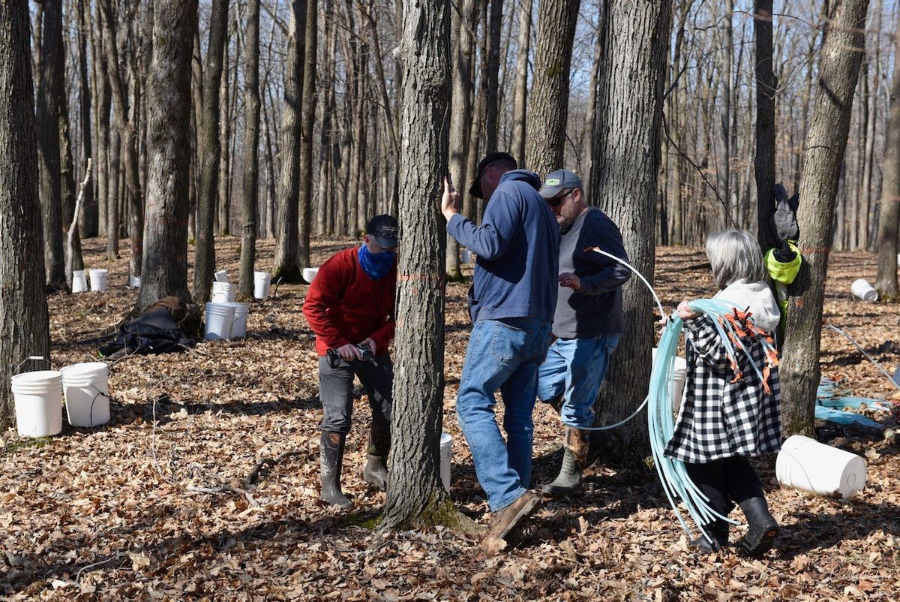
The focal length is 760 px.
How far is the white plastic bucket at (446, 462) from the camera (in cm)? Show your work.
Opposite edges: (446, 432), (446, 491)
Actual span ≈ 36.0 cm
Span in pixels = 491 - 432 = 59 px
Distance = focal length · actual span / span in pixels = 760 · 36.0 / 59 = 463.7 cm
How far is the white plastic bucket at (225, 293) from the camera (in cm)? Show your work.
Opposite edges: (211, 291), (235, 291)
Actual span ≈ 33.6 cm
Span in pixels = 235 - 211 = 24 px
Distance = focal length · actual span / span in pixels = 760 · 33.6 / 24 = 1064.0 cm
